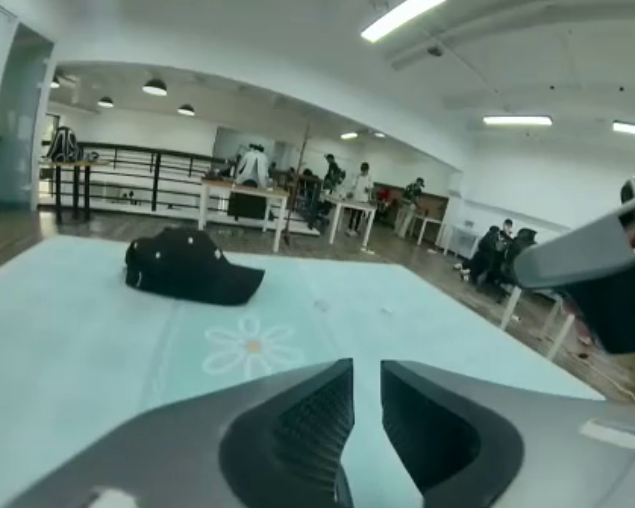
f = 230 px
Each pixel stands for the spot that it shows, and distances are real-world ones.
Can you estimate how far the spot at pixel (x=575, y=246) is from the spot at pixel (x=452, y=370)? 0.35 metres
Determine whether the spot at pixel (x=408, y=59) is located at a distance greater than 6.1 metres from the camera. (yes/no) no
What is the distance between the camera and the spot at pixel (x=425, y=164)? 5.50 metres
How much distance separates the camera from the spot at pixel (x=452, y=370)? 0.34 metres
